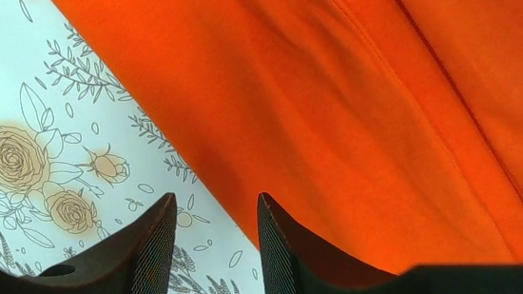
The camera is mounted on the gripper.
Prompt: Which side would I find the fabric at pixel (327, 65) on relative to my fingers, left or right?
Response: Right.

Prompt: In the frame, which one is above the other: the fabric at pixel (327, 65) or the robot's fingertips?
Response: The fabric at pixel (327, 65).

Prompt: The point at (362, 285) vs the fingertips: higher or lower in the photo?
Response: Lower.

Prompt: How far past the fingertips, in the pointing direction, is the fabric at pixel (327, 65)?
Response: Around 4.7 cm.

